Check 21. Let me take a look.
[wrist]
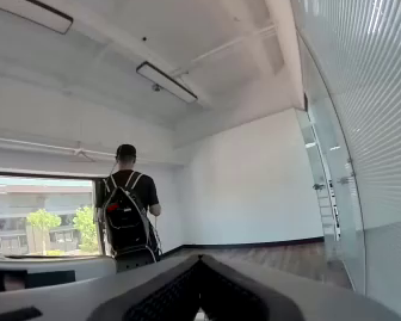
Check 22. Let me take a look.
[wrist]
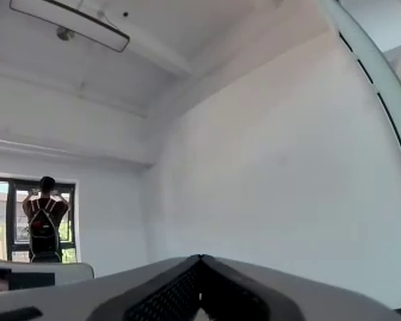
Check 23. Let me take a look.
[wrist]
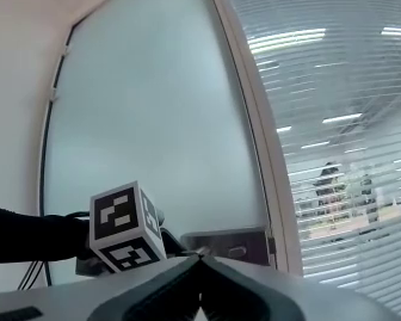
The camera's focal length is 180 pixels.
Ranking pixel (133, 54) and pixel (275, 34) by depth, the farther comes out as pixel (133, 54).
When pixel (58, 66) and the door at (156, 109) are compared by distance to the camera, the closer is the door at (156, 109).
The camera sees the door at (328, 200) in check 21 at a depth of 8 feet.
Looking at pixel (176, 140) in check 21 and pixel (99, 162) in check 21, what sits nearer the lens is pixel (99, 162) in check 21.
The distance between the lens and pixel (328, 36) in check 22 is 4 feet.
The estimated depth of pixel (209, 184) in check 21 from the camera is 13 feet.
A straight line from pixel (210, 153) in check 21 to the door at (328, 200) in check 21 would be 8 feet long.
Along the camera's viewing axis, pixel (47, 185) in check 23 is 2 feet out.
